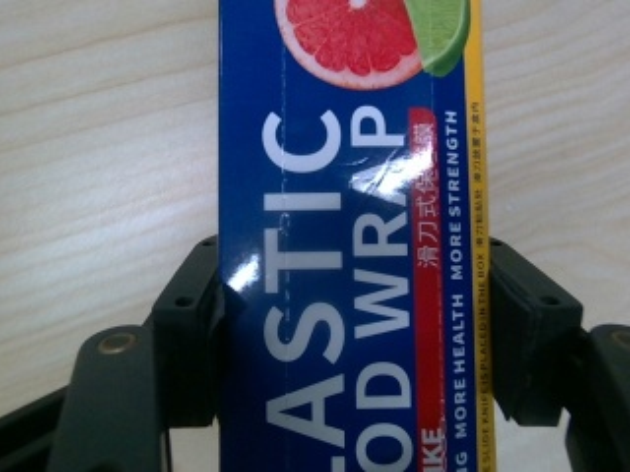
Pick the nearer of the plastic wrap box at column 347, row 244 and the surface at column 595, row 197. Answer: plastic wrap box at column 347, row 244
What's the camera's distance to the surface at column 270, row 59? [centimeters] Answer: 8.5
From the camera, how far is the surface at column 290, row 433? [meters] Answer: 0.079
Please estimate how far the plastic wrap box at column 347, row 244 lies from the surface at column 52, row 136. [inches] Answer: 4.0
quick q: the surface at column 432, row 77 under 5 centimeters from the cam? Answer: No.
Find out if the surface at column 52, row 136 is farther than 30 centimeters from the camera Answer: No.
